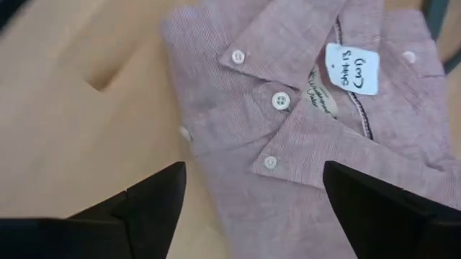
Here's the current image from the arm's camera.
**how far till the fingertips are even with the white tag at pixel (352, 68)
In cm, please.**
8.9 centimeters

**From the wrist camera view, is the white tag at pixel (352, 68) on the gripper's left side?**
no

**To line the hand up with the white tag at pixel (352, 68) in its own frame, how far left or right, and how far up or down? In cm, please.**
8.3 centimeters to the right, 3.8 centimeters up

